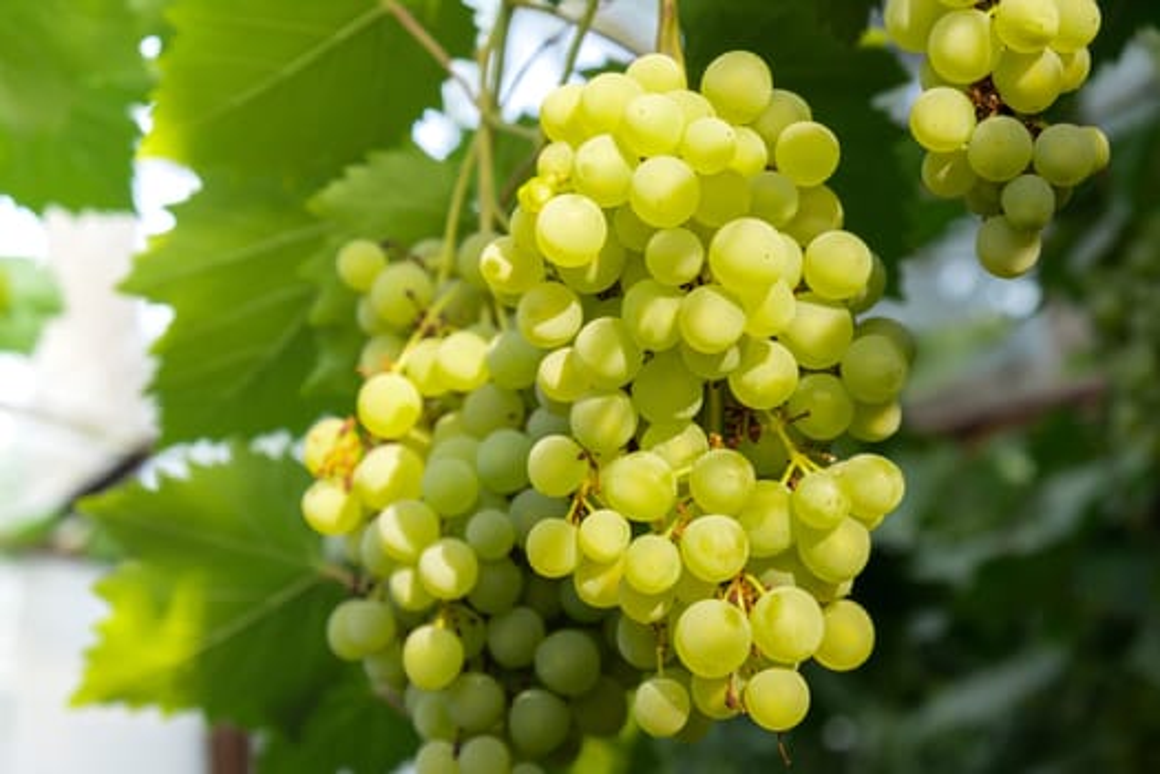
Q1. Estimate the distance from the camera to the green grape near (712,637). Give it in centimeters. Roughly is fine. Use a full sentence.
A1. In this image, the depth of the green grape near (712,637) is roughly 42 centimeters.

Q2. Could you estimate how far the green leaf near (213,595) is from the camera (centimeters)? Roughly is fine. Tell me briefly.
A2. The depth at the green leaf near (213,595) is 66 centimeters.

